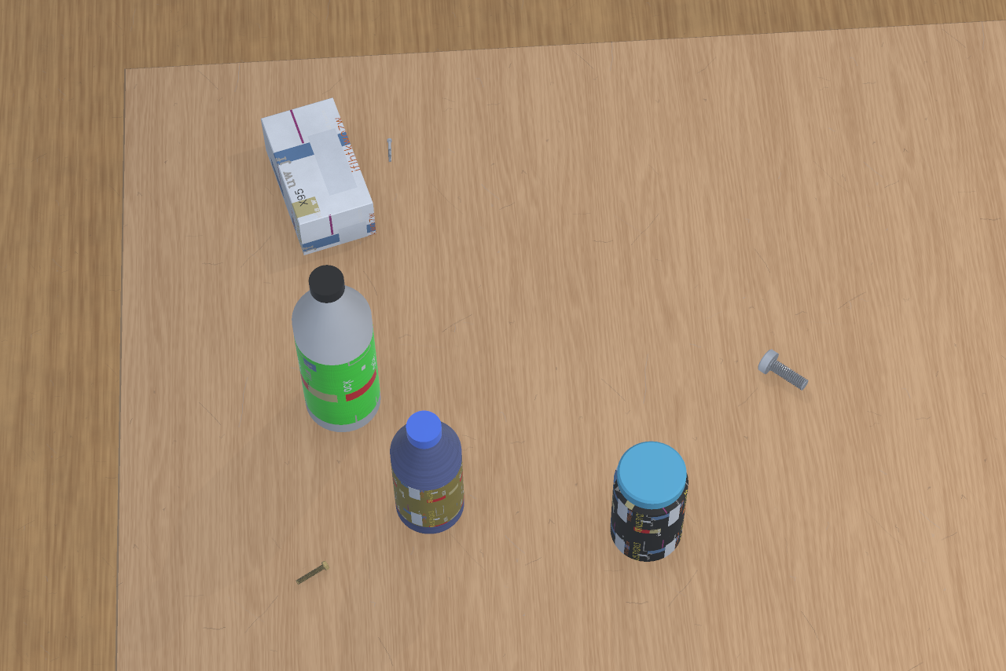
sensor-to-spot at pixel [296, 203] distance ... 2.31 m
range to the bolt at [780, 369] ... 2.27 m
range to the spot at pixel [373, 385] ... 2.22 m
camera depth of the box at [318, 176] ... 2.32 m
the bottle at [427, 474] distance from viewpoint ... 2.11 m
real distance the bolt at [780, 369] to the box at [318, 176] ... 0.47 m
